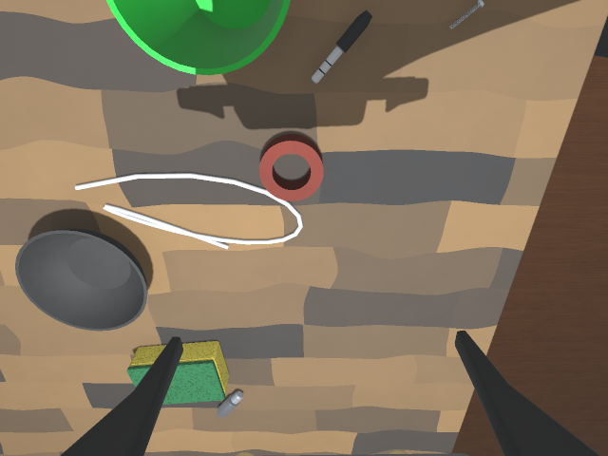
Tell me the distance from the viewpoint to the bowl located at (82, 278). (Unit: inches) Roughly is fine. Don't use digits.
Fifteen inches.
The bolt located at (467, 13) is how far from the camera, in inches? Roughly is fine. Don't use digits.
Eleven inches.
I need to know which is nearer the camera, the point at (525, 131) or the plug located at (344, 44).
The plug located at (344, 44).
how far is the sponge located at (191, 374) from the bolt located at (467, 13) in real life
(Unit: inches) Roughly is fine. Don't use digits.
Sixteen inches.
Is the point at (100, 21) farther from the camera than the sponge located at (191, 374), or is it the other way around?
The sponge located at (191, 374).
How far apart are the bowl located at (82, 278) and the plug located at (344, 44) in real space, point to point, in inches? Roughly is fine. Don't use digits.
Thirteen inches.
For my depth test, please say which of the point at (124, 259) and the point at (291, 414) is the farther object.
The point at (291, 414).
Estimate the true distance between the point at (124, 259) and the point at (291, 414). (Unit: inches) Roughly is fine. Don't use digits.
Twelve inches.
